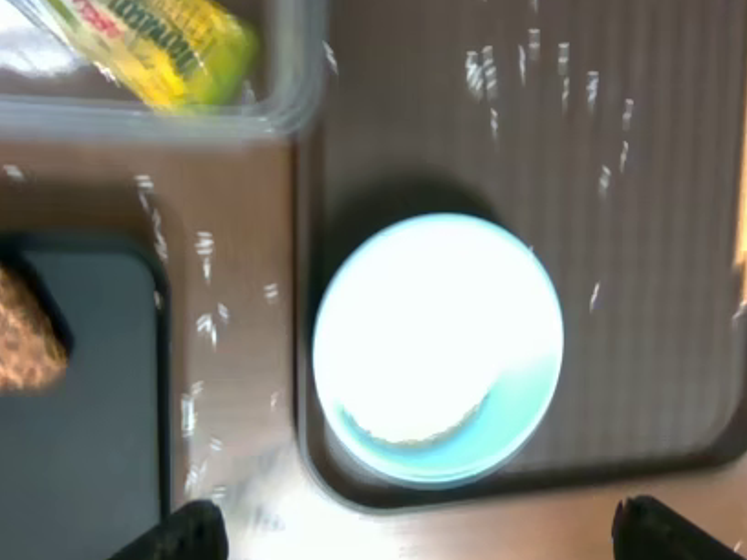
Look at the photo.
The distance from the fingertips to the bowl at (436, 348) is 0.211 meters.
To be level with the yellow-green wrapper at (152, 43), the gripper must still advance 0.210 meters.
Aiming the tool tip at the yellow-green wrapper at (152, 43) without moving forward requires 0.116 meters left and 0.066 meters up.
